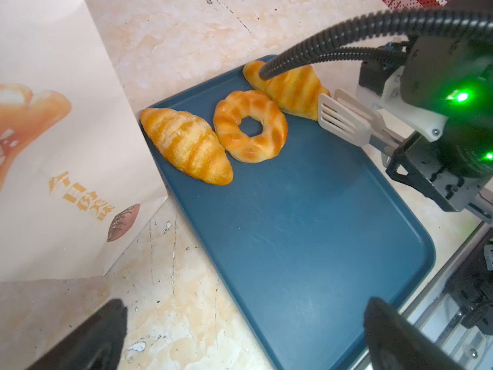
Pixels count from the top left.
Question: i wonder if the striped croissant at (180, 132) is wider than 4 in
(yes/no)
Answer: no

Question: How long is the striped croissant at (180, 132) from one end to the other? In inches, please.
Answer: 4.5 in

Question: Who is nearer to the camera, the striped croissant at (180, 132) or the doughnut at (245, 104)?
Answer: the striped croissant

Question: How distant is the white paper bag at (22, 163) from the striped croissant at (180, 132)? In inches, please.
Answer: 7.2 in

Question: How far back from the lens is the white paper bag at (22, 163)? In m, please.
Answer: 0.110 m

